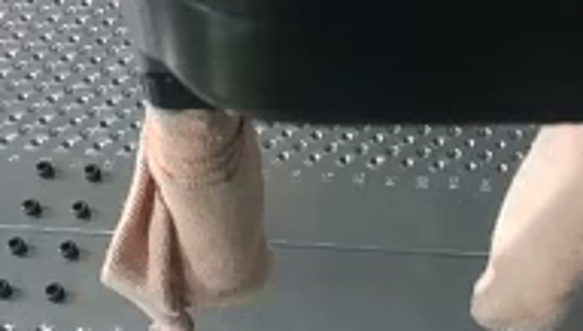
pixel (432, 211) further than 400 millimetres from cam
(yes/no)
Yes.
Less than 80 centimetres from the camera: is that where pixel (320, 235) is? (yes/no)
Yes.
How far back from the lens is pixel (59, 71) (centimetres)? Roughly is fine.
65 centimetres.
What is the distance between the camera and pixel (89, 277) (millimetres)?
533 millimetres.
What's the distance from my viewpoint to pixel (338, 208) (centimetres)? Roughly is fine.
56 centimetres.
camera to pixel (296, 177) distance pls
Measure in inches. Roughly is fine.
23 inches.
